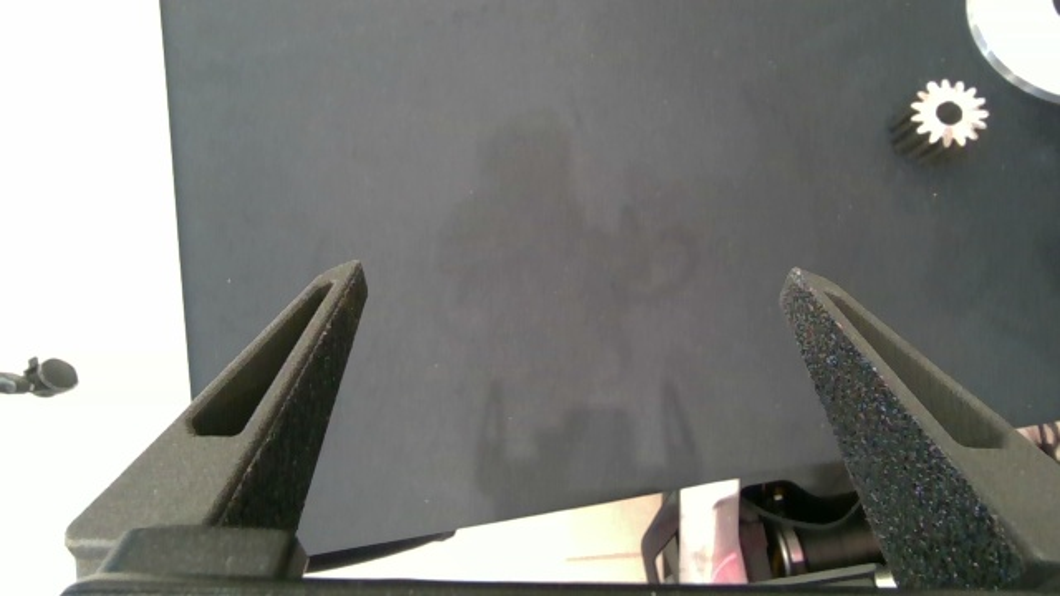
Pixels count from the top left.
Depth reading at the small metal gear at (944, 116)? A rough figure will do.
Around 33 centimetres.
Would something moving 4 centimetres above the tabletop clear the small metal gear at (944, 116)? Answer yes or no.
Yes.
